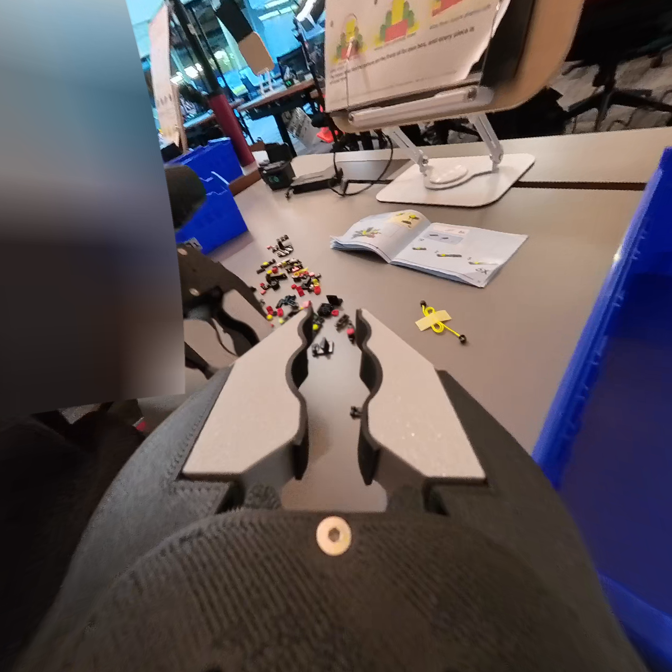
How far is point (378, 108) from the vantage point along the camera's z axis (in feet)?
1.363

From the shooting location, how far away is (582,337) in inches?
5.43

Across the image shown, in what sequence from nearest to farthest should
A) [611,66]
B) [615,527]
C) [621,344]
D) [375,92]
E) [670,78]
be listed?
[615,527]
[621,344]
[375,92]
[611,66]
[670,78]

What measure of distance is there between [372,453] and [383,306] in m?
0.290

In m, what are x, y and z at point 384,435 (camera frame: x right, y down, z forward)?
(0.012, 0.025, 0.072)

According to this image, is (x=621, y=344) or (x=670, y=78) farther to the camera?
(x=670, y=78)

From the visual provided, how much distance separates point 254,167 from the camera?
985 mm

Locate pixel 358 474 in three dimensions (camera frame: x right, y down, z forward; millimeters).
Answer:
(18, 109, 227)

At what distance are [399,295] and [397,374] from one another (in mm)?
276

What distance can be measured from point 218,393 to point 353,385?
21.0 centimetres

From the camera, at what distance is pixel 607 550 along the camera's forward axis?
0.514 ft

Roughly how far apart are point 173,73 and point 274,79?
303.7cm

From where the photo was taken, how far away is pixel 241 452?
0.068 meters

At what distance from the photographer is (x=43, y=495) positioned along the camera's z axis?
0.616ft

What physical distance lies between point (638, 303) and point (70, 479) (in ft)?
1.539

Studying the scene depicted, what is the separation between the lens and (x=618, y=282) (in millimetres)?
161

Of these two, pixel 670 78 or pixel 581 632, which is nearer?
pixel 581 632

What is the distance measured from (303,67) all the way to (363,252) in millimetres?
4914

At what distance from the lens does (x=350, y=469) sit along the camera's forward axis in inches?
9.11

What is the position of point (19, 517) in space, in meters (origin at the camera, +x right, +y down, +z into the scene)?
(-0.190, 0.109, 0.174)

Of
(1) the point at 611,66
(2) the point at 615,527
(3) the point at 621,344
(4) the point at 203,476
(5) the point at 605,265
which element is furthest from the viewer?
(1) the point at 611,66

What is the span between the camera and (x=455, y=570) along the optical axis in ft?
0.150

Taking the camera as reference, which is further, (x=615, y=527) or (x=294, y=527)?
(x=615, y=527)
